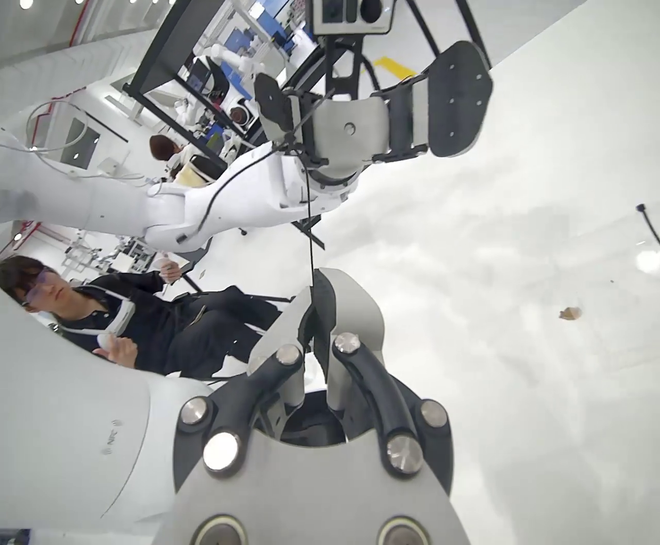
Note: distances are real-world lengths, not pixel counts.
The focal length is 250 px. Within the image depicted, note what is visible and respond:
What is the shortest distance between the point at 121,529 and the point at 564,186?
2.137ft

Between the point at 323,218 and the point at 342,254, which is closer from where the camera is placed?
the point at 342,254

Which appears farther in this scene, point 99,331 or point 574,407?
point 99,331

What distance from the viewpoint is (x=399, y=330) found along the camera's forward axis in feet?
0.970

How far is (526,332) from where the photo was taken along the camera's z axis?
8.25 inches

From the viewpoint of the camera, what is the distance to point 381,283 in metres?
0.347

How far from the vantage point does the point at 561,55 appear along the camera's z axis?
295 millimetres

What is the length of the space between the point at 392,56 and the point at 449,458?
120.12 inches

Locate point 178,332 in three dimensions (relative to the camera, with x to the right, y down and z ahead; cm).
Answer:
(-58.5, 23.9, 101.9)

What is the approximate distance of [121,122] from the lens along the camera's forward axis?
3.833m

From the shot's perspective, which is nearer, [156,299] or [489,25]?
[156,299]

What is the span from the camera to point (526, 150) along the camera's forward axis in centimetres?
28.0

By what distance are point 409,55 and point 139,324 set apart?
2707 millimetres

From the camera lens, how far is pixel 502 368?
0.210m

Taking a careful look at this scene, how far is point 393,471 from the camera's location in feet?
0.177

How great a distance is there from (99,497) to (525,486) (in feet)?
1.394

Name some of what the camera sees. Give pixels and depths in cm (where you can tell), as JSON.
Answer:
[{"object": "small brown scrap", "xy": [568, 313], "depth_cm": 19.4}, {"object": "thin black zip tie", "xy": [310, 227]}]

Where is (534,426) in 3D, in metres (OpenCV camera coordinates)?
(0.163, 0.115, 0.179)
